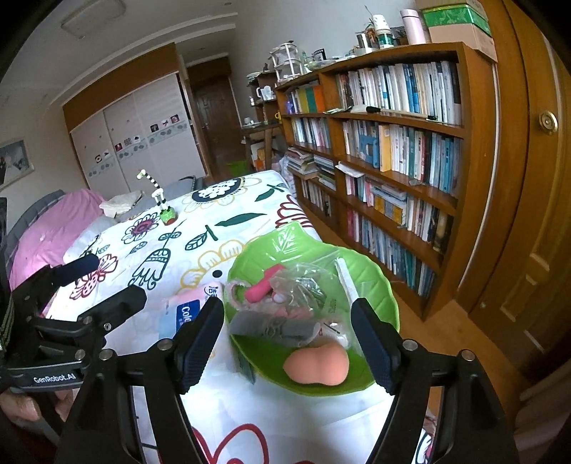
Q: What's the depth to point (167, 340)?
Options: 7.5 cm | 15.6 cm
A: 7.5 cm
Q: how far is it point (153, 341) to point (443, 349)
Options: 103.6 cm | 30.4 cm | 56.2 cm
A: 103.6 cm
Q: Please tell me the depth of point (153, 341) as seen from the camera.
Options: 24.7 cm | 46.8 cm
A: 24.7 cm
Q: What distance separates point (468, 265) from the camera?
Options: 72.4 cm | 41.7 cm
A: 72.4 cm
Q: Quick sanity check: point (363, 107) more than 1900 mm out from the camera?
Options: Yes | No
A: No
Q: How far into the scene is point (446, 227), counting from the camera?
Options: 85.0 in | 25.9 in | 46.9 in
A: 25.9 in
